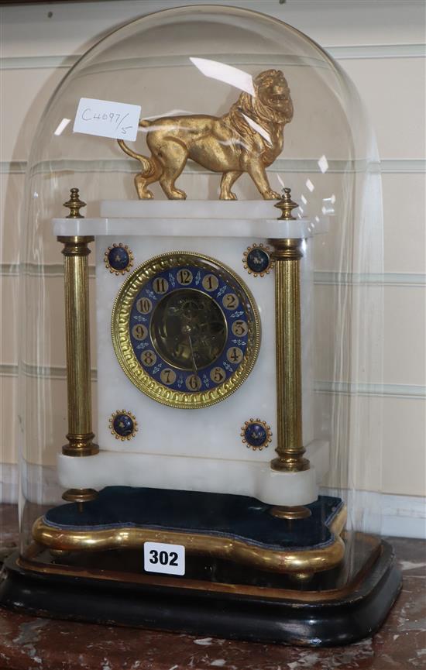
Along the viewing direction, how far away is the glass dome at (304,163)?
That's 107.7 cm.

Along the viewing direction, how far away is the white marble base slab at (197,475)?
That's 107.0 cm.

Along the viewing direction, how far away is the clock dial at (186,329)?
That's 107.1 cm.

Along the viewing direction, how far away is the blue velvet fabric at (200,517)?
That's 105.8 cm.

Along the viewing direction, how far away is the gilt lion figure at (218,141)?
That's 105.8 cm.

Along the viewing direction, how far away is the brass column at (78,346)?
That's 109.0 cm.

